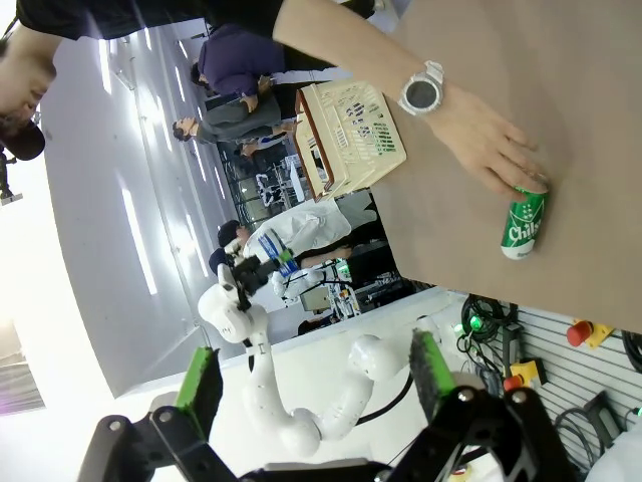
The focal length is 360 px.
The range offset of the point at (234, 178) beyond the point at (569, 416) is 525 centimetres.
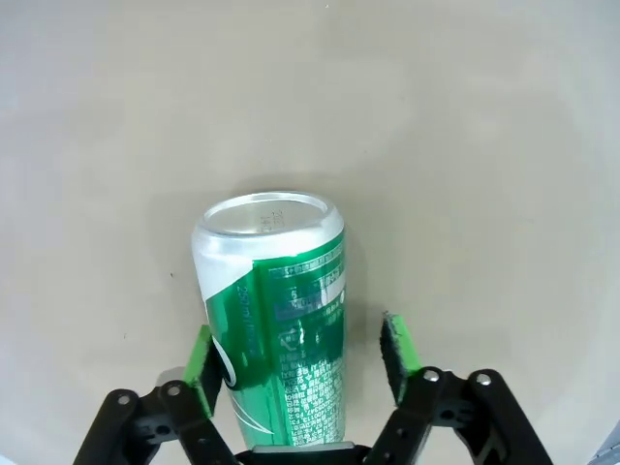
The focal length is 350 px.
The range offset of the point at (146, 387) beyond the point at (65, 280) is 3 centimetres.
